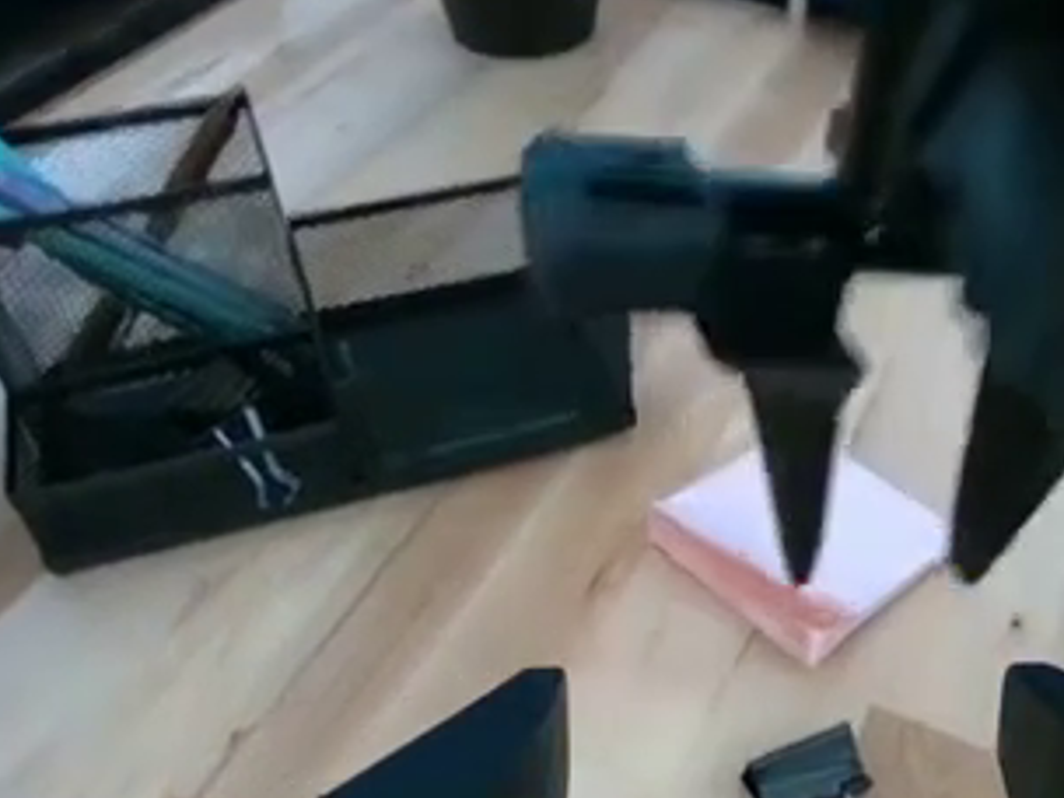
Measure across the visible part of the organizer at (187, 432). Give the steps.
True span ≈ 13.8 cm
Edges: (232, 100), (332, 501)
Span in the image = √((332 - 232)² + (501 - 100)²) = 413 px
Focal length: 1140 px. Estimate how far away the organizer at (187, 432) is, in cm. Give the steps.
Depth = focal length · true span / span in the image = 1140 · 13.8 / 413 = 38.1 cm
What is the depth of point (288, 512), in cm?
38.8
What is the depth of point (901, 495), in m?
0.40
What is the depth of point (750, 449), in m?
0.42
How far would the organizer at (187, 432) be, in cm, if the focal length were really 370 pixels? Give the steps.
Depth = focal length · true span / span in the image = 370 · 13.8 / 413 = 12.4 cm
